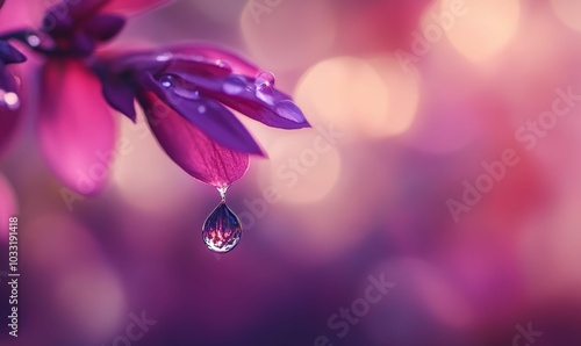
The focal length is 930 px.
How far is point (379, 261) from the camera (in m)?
0.115
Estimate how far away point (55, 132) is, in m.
0.085
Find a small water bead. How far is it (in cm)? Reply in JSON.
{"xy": [222, 229], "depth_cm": 9.4}
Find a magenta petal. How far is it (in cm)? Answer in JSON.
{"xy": [76, 125], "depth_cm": 8.3}
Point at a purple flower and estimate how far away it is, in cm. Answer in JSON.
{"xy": [198, 106], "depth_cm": 6.9}
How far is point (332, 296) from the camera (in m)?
0.116
